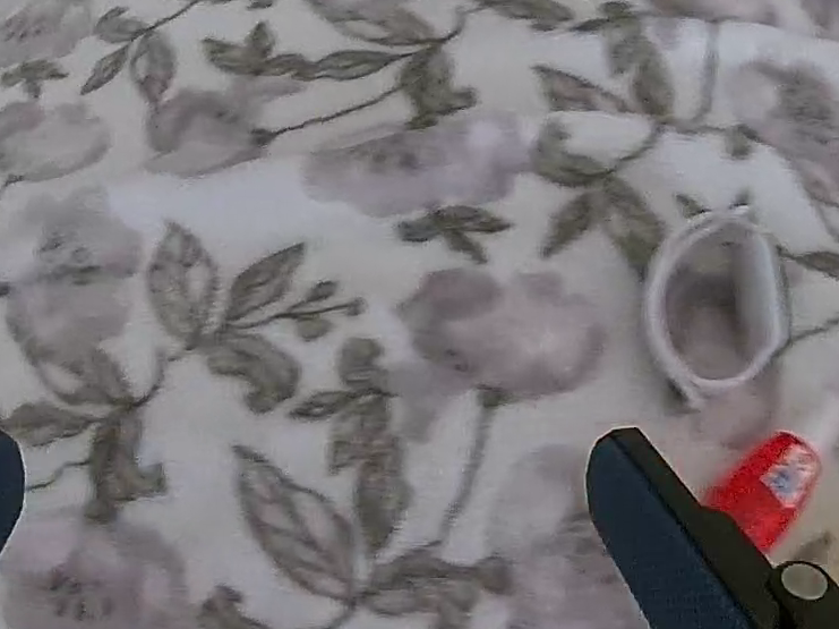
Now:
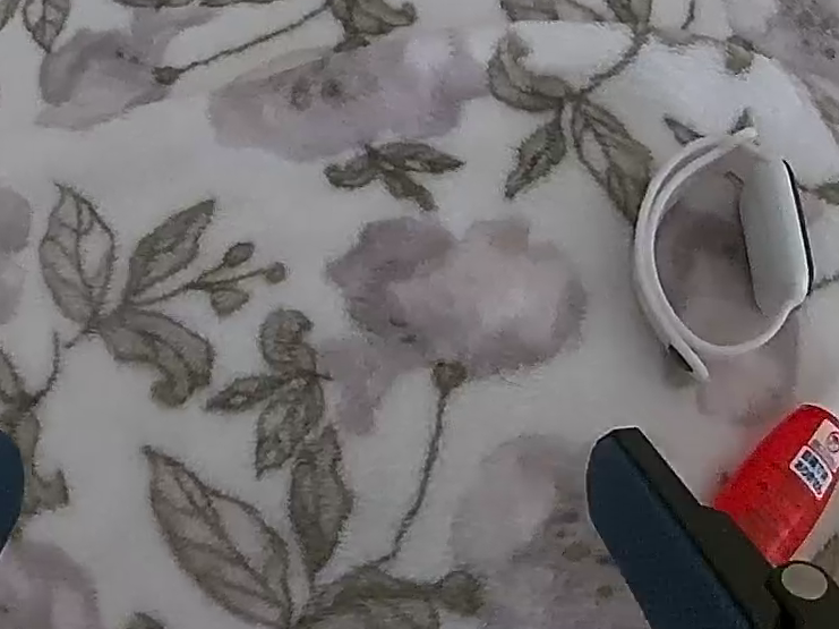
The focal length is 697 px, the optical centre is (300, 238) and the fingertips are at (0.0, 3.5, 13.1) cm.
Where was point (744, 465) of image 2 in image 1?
[730, 479]
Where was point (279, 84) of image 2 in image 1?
[362, 153]
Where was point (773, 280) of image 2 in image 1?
[756, 331]
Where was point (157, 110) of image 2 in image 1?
[256, 166]
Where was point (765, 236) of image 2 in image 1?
[751, 295]
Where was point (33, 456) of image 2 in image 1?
[133, 451]
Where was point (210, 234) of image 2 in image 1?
[299, 272]
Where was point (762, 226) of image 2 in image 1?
[749, 287]
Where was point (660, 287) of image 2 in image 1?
[665, 332]
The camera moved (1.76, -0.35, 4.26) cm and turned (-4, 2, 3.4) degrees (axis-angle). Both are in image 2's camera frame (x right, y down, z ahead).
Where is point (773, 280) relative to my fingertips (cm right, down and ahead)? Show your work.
In image 1: (756, 331)
Lens distortion: too large to triangulate
Depth ≈ 14.8 cm
Right of the camera ≈ 12.1 cm
Down from the camera ≈ 1.1 cm
From the fingertips = (right, down, depth) - fingertips = (12.1, 1.1, 14.8) - (0.0, 3.5, 13.1) = (12.1, -2.4, 1.7) cm
Between the fingers? no
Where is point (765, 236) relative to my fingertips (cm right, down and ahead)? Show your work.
In image 1: (751, 295)
Lens distortion: too large to triangulate
Depth ≈ 15.2 cm
Right of the camera ≈ 12.1 cm
Down from the camera ≈ 0.0 cm
From the fingertips = (right, down, depth) - fingertips = (12.1, 0.0, 15.2) - (0.0, 3.5, 13.1) = (12.1, -3.5, 2.1) cm
Between the fingers? no
